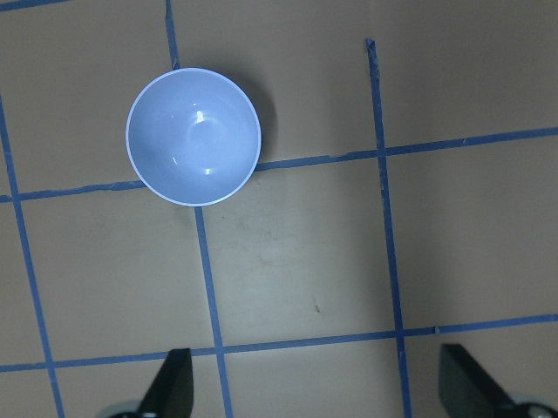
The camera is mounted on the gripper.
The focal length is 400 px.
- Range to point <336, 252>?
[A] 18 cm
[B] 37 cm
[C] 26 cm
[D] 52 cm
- D
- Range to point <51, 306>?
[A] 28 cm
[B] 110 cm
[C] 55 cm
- C
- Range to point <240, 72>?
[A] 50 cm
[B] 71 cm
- A
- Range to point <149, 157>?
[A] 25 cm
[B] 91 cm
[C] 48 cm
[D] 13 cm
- C
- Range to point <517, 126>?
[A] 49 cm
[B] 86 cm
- A
